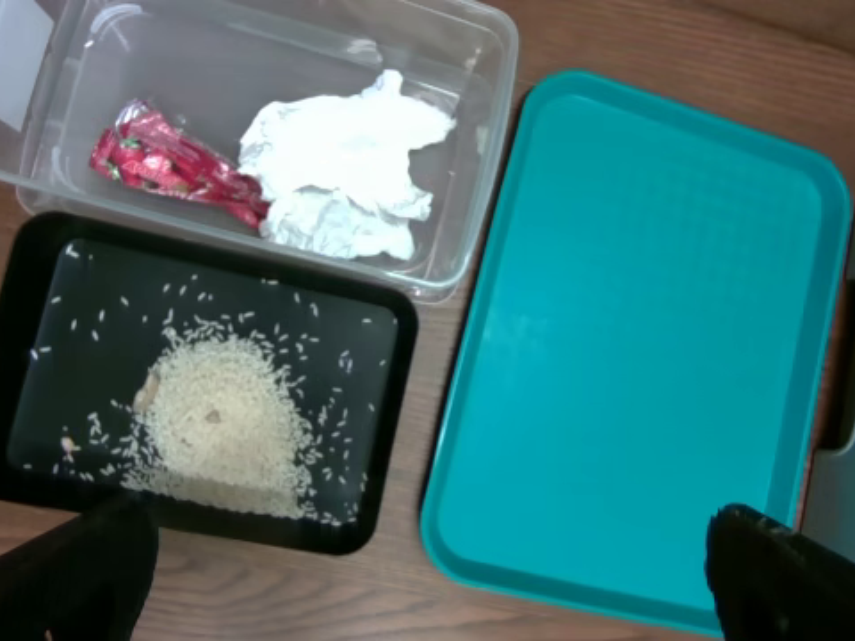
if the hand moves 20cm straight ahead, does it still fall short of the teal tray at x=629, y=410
Yes.
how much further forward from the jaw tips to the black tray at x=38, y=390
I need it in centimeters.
26.7
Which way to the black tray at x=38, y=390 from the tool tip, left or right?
left
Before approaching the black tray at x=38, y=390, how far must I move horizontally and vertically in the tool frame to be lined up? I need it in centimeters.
left: 27.7, down: 14.7
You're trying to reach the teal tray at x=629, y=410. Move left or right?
right
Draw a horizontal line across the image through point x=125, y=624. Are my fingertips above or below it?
Above.
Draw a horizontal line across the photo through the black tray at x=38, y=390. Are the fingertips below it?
Yes.
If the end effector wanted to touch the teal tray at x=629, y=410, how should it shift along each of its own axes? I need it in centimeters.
right: 15.9, down: 19.9, forward: 32.1
